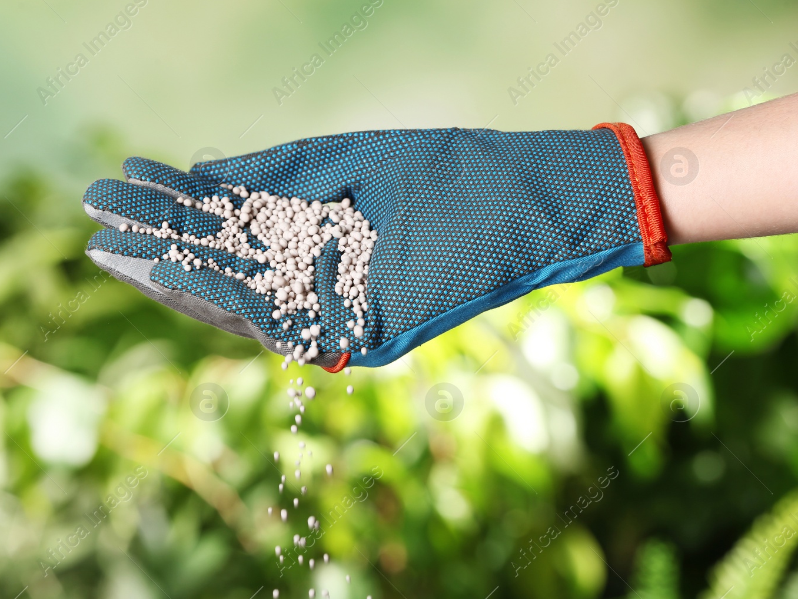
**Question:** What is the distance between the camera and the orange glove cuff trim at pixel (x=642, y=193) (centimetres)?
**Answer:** About 34.3 cm.

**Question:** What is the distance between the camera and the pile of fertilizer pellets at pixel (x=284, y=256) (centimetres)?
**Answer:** About 36.9 cm.

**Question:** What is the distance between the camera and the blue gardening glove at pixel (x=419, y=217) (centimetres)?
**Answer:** About 36.2 cm.

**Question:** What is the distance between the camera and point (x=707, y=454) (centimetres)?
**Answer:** About 54.7 cm.

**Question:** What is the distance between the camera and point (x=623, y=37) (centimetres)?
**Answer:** About 54.9 cm.

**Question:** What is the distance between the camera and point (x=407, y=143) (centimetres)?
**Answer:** About 38.0 cm.

